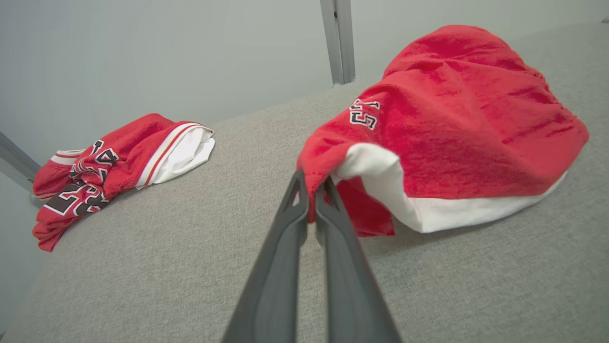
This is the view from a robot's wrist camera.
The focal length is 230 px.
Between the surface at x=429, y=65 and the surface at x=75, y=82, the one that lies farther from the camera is the surface at x=75, y=82.
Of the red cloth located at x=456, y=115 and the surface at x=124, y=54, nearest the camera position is the red cloth located at x=456, y=115.
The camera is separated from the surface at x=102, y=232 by 27.3 centimeters.
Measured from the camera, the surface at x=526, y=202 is 17.2 centimeters away.
